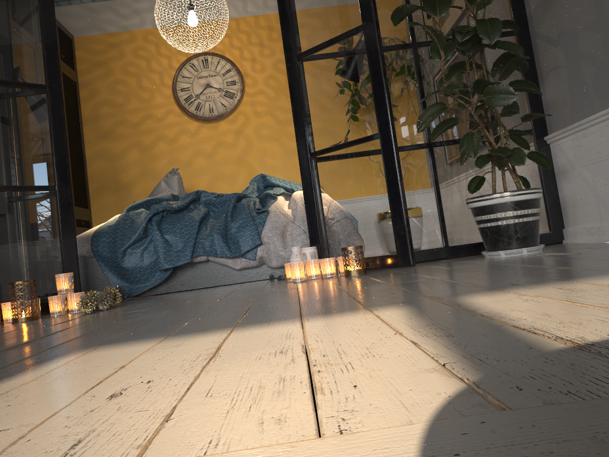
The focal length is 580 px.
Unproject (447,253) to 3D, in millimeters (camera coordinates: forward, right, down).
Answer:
(3182, 778, 137)

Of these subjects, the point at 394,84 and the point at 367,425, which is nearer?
the point at 367,425

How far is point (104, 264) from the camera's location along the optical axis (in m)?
3.59

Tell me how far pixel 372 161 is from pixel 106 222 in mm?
1905

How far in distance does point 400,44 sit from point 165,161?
129 inches

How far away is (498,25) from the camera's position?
2.55m

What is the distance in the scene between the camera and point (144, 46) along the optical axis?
5.87 meters

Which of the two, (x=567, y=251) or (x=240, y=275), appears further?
(x=240, y=275)

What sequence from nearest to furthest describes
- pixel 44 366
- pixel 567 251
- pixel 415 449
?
pixel 415 449 → pixel 44 366 → pixel 567 251

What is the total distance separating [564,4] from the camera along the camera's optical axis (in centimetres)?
283

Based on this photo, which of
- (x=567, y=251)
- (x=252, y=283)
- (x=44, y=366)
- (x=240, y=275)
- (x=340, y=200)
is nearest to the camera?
(x=44, y=366)

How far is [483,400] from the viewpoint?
542 mm

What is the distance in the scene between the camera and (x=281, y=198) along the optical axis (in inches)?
151

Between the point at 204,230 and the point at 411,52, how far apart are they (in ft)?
5.36

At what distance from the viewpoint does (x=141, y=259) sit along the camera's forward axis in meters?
3.53

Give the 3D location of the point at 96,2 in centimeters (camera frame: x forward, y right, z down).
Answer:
(588, -216, -234)

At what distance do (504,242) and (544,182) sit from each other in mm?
721

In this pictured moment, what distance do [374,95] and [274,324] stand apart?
1.77 m

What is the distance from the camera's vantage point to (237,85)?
5.84 metres

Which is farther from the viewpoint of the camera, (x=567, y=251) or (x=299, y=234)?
(x=299, y=234)

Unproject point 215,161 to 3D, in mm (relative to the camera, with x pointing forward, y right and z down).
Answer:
(5849, -901, -682)

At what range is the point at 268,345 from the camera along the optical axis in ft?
3.42

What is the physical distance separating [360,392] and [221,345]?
1.79ft
